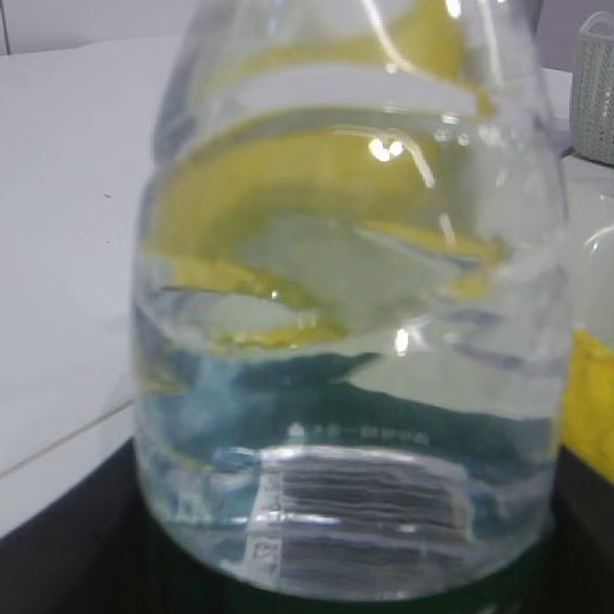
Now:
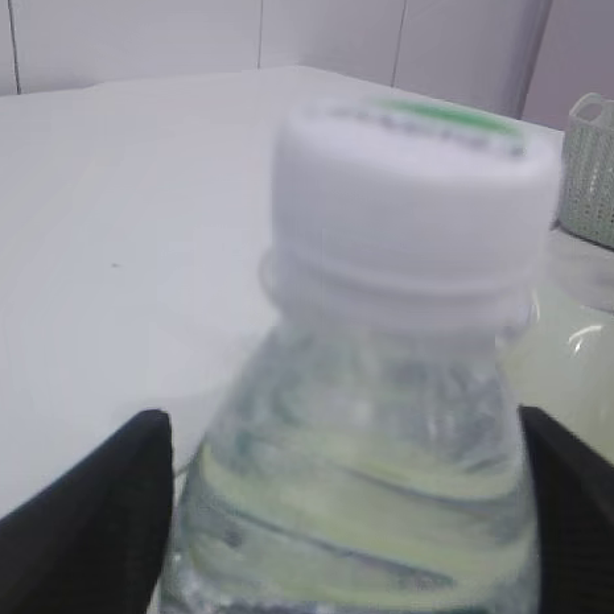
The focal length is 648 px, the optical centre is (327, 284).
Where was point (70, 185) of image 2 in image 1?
[61, 129]
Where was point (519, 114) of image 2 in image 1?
hidden
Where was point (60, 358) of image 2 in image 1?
[49, 278]
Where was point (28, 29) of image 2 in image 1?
out of view
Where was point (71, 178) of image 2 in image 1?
[62, 123]
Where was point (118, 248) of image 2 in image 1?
[110, 182]
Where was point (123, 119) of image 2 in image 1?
[116, 73]
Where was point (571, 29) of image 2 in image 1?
out of view
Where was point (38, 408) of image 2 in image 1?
[26, 322]
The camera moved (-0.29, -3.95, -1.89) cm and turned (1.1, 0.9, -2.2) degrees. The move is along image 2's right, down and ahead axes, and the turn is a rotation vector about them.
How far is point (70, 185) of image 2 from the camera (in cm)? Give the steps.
In image 1: (61, 129)
Lens distortion: small
With the camera's turn undone = (61, 129) rotated by (-1.1, -0.9, 2.2) degrees = (56, 131)
Disparity in y = 131 - 185 = -54 px
Pixels from centre = 131 - 284 = -153 px
Depth = (focal length * move down - pixels from centre * move ahead) / disparity = (648 * (-3.95) - (-153) * (-1.89)) / (-54) = (-2559.6 - 289.17) / (-54) = -2848.77 / (-54) = 52.8 cm
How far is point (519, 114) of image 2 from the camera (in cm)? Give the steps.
In image 1: hidden, so can't triangulate
Estimated depth: about 191.7 cm
